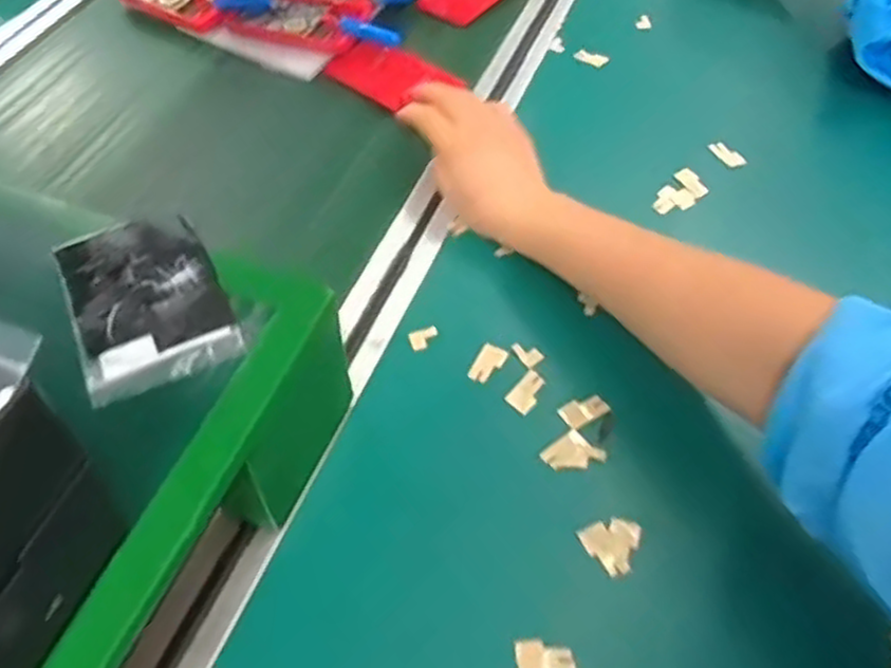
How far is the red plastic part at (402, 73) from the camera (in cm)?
67.2
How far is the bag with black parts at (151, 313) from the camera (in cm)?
40.1
